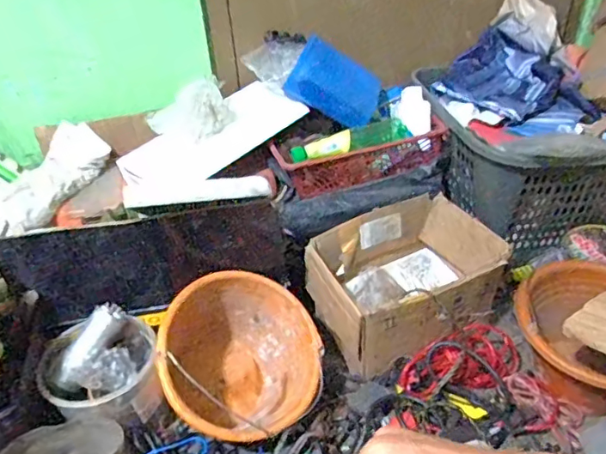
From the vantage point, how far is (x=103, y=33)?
3.172 ft

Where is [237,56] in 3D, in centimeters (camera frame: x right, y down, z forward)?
(-13.3, -35.0, 108.5)

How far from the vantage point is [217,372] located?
3.039 ft

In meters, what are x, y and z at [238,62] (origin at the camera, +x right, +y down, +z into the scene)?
(-0.131, -0.338, 1.086)

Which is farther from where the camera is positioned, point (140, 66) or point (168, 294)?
point (140, 66)

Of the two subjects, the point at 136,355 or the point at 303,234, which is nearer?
the point at 136,355

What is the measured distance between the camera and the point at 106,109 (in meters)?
1.04

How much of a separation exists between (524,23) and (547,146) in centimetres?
41.7

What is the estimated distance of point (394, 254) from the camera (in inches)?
41.57

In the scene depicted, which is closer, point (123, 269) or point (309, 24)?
point (123, 269)

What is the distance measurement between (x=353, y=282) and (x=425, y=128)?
332mm

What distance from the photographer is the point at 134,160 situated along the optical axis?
954 millimetres

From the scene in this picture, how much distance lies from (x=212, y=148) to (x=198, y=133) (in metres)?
0.04

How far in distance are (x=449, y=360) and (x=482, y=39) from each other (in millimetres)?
722

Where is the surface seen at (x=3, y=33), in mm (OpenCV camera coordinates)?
(-521, -338, 943)

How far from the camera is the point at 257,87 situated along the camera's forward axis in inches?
41.77

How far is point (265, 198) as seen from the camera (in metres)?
0.78

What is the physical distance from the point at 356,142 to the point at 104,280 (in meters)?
0.51

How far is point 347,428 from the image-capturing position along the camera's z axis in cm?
85.0

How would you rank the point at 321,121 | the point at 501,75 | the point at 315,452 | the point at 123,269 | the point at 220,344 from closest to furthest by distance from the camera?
the point at 315,452, the point at 123,269, the point at 220,344, the point at 321,121, the point at 501,75

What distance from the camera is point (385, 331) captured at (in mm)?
848

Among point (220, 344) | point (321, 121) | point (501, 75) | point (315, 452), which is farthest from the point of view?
point (501, 75)

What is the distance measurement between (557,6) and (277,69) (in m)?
0.68
